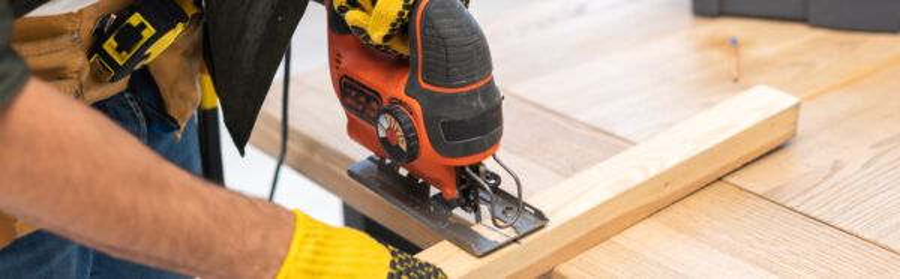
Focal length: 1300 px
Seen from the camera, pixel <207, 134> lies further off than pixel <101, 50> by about 192mm.
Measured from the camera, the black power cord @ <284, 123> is 1145mm away.
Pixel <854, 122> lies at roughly 1086mm from the camera.
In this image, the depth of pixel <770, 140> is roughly 1037mm.
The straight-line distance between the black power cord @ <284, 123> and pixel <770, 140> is 416mm.
